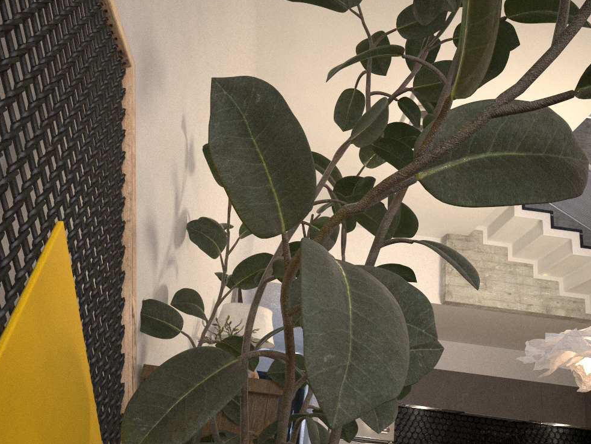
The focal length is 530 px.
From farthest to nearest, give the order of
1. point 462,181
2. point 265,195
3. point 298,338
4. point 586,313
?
1. point 298,338
2. point 586,313
3. point 265,195
4. point 462,181

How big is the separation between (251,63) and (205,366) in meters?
3.15

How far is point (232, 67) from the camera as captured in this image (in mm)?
2716

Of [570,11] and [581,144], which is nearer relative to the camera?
[570,11]

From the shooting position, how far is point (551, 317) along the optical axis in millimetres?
6089

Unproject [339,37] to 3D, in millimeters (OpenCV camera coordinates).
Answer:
(294, -1216, 3583)

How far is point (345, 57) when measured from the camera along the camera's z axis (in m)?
3.75

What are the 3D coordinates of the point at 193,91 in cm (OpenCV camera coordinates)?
(-35, -45, 184)

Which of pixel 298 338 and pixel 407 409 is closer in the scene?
pixel 407 409

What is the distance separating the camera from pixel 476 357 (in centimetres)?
779

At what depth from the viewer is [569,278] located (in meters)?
5.99

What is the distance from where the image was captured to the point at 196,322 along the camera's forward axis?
2548 mm

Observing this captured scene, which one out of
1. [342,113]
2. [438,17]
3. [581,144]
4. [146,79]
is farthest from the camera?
[581,144]

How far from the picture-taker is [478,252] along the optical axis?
6.20 meters

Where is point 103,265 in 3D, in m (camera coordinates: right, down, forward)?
(-0.25, 0.06, 0.68)

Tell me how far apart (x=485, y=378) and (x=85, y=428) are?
300 inches

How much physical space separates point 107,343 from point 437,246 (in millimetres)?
511

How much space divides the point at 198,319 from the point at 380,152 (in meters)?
1.56

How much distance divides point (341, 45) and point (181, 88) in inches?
87.9

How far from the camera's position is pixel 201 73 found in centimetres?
193

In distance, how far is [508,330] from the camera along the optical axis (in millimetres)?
6863

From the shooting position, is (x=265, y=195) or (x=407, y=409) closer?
(x=265, y=195)

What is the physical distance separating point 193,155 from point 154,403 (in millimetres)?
1470
